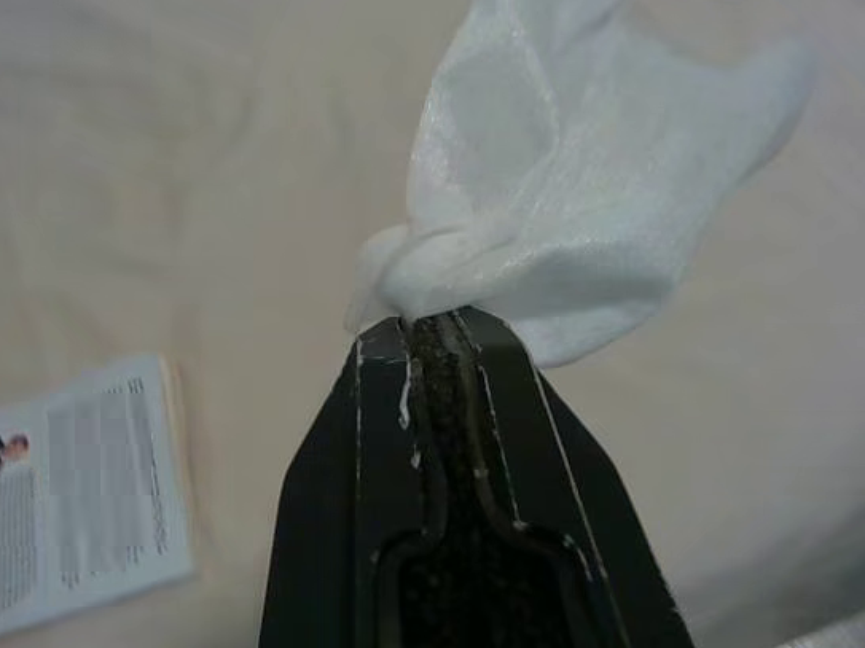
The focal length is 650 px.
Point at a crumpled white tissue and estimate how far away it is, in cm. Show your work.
Pixel: (593, 155)
Edge pixels: (427, 98), (712, 214)
Size in the image = √((712 − 427)² + (214 − 98)²) = 308 px
Real size ≈ 5.4 cm
Distance = focal length × real size / size in the image = 650 × 5.4 / 308 = 11.4 cm
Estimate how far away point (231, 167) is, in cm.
50.6
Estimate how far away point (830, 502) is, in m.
0.320
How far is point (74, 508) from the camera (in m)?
0.400
